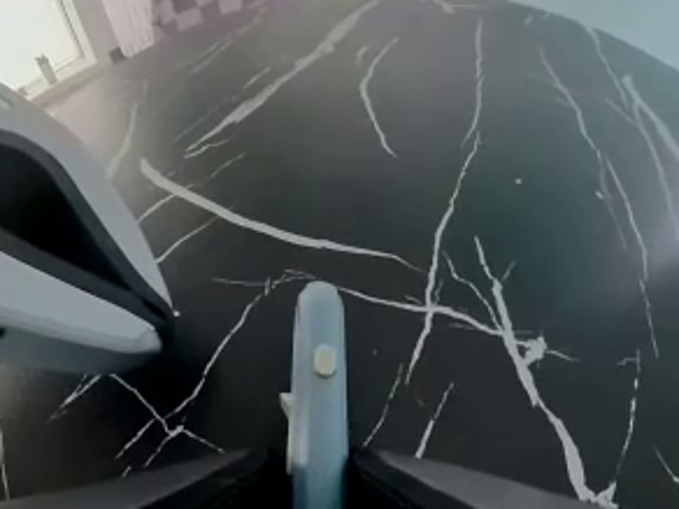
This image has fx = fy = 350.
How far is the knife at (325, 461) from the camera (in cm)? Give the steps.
Real span ~ 1.8 cm
Edge pixels: (287, 461), (348, 461)
Span in the image = 348 - 287 = 61 px
Depth = focal length * real span / span in the image = 350 * 1.8 / 61 = 10.3 cm
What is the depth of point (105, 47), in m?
2.19
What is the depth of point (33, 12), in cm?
177.0
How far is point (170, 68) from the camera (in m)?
0.31
